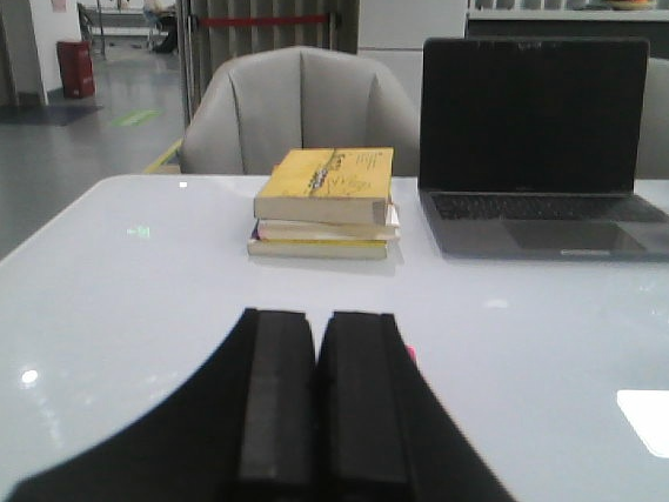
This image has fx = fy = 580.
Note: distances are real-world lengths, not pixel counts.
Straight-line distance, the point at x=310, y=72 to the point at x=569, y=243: 70 cm.
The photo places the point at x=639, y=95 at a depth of 79 cm.
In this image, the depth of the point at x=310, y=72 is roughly 116 cm.
